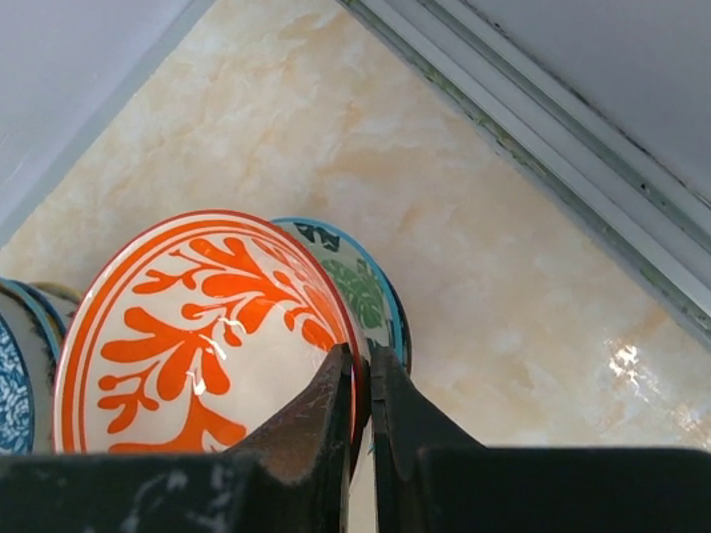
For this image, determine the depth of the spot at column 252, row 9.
34.9 cm
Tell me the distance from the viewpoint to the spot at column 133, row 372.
18.0 cm
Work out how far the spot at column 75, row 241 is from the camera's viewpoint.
37.4 cm
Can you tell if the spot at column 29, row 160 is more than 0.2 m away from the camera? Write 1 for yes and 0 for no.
1
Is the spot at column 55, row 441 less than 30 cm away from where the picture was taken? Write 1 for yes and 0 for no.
1
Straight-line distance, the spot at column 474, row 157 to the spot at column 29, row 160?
33.0 cm
